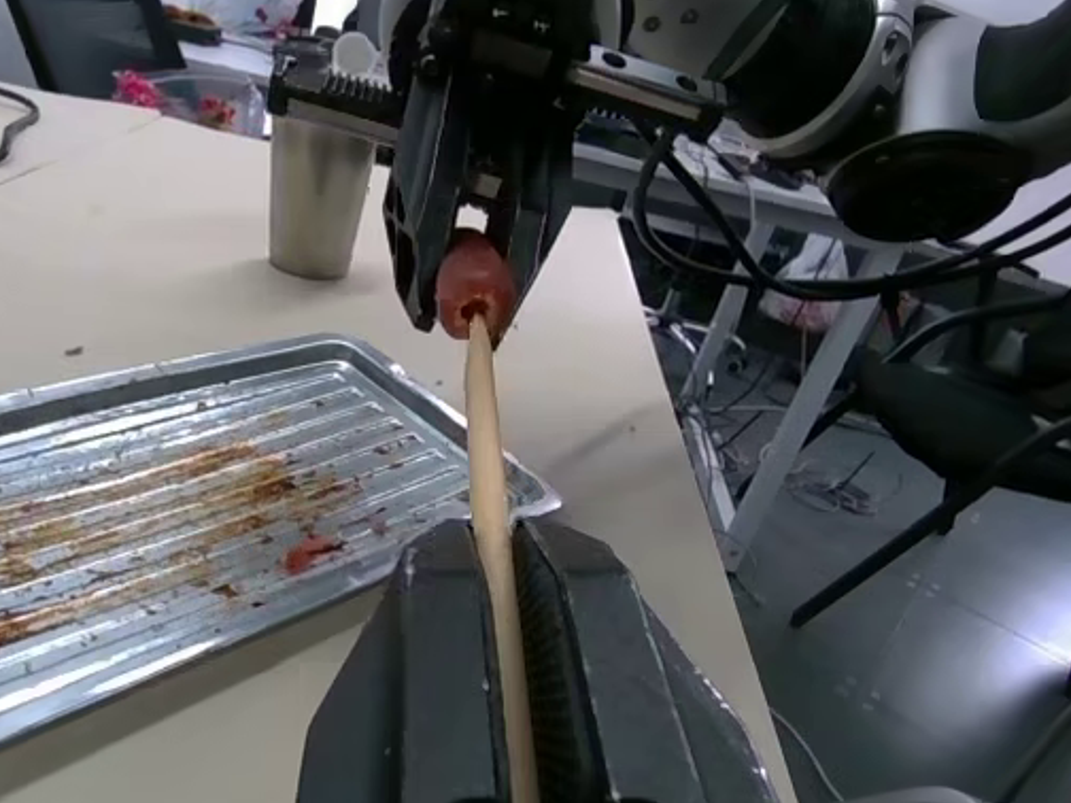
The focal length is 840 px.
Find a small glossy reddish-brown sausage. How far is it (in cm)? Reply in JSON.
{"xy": [474, 285], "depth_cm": 16.5}
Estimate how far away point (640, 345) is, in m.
0.510
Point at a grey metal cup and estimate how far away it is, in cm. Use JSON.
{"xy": [319, 164], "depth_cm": 44.1}
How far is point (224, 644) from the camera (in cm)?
22.9
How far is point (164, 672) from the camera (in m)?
0.217
